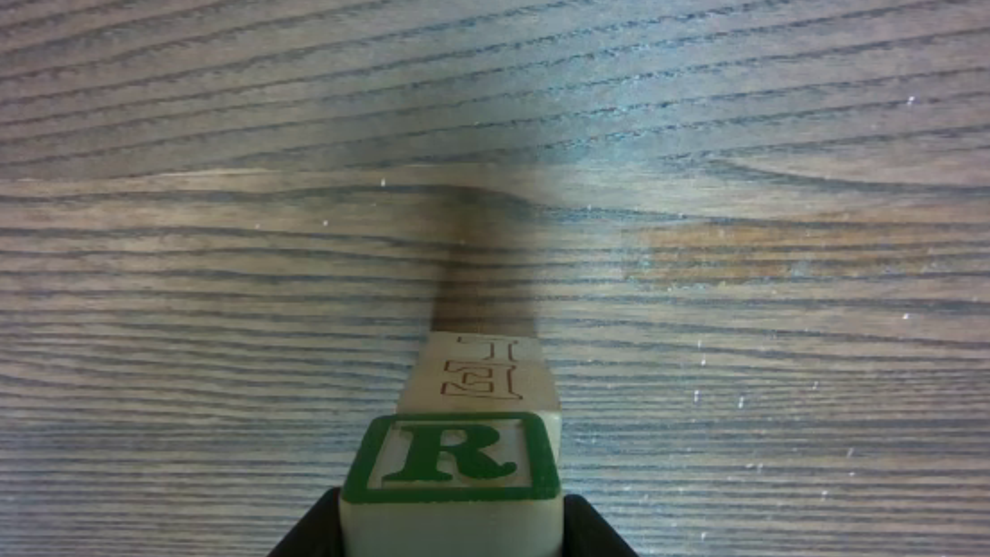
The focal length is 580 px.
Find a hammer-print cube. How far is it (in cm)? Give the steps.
Location: (450, 493)
Edges: (342, 522), (561, 522)
Apparent size = 561 − 342 = 219 px
Real size ≈ 2.9 cm
Distance from the camera = focal length × real size ÷ apparent size = 580 × 2.9 ÷ 219 = 7.7 cm
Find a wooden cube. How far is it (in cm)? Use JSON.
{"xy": [482, 373], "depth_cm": 12.5}
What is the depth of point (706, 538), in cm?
17.3
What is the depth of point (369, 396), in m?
0.168
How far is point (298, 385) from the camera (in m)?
0.168
